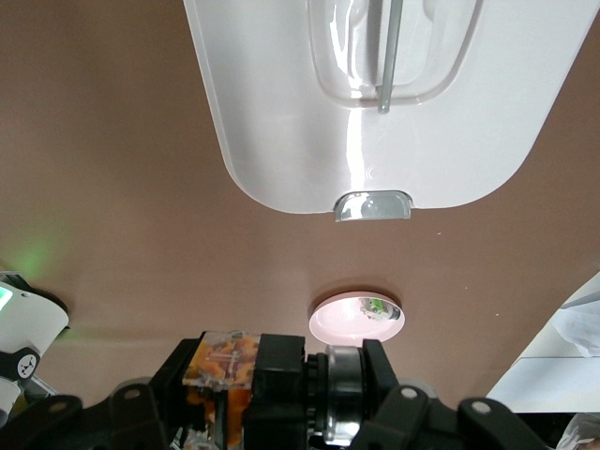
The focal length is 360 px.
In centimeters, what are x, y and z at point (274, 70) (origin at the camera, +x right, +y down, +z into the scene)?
(-1.8, -9.8, 22.5)

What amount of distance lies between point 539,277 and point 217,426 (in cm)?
66.4

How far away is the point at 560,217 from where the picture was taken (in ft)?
1.72

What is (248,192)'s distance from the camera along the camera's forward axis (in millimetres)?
291

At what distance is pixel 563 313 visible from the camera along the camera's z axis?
701mm

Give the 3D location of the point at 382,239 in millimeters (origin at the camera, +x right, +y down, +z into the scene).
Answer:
(119, 16, 548)

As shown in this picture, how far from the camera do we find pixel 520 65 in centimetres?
22.4

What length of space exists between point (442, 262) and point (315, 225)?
22.7 centimetres

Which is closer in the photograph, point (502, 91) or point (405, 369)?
point (502, 91)

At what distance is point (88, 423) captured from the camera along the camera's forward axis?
104mm

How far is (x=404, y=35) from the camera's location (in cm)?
21.2

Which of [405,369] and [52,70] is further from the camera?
[405,369]

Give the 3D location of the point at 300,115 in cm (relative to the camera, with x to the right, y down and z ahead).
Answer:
(-0.2, -7.7, 24.6)

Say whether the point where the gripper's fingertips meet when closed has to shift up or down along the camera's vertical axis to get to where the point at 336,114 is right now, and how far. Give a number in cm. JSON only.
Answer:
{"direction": "up", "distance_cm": 14.0}

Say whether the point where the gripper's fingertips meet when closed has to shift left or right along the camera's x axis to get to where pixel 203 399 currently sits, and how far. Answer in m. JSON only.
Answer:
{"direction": "left", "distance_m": 0.023}

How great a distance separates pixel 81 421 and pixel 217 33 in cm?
19.9

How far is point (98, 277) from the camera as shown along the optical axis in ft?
1.99

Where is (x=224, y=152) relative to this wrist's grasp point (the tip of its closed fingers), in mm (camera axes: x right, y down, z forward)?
(-47, -119, 103)

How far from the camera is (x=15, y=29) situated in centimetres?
34.3

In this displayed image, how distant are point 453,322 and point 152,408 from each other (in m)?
0.72

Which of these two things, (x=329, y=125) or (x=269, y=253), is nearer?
(x=329, y=125)

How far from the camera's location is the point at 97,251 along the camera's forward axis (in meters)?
0.56

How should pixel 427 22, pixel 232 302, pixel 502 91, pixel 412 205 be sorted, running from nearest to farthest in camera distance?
pixel 427 22 < pixel 502 91 < pixel 412 205 < pixel 232 302

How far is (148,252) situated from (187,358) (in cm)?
47.0

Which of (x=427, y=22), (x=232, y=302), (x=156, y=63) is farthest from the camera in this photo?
(x=232, y=302)

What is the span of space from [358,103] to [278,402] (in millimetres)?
190

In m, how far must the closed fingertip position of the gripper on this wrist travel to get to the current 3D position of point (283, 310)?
0.53
